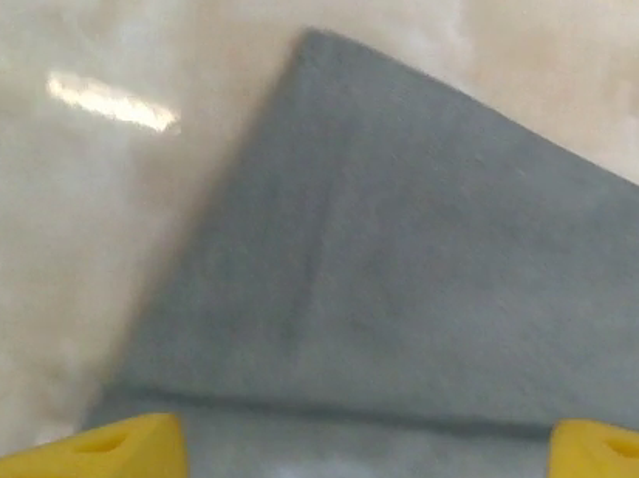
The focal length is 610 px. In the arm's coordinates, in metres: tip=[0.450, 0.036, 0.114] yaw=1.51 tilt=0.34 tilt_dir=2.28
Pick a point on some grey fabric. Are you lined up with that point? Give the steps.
Grey fabric: pixel (401, 254)
Spot straight below the gripper: (289, 270)
Offset right in the image: about 0.035 m
Offset up in the image: about 0.003 m
Image right, in the arm's axes = (cos(yaw), sin(yaw)) = (cos(1.51), sin(1.51)) = (0.061, 0.998)
Image up, in the arm's axes = (-sin(yaw), cos(yaw)) = (-0.998, 0.061)
Move = offset right * image right + offset up * image up = 0.035 * (0.061, 0.998) + 0.003 * (-0.998, 0.061) = (-0.001, 0.035) m
Goal = tip + move = (0.450, 0.036) + (-0.001, 0.035) = (0.449, 0.071) m
Distance to move = sqrt((-0.001)^2 + 0.035^2) = 0.035 m
Lined up (within 0.02 m)? 0.035 >= 0.02, so no
